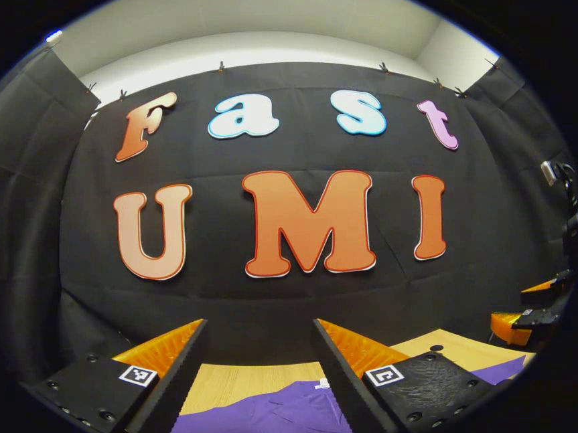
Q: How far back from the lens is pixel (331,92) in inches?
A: 25.3
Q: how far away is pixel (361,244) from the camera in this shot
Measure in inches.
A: 22.2
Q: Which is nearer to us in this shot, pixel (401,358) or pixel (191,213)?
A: pixel (401,358)
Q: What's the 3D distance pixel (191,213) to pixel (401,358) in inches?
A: 23.9
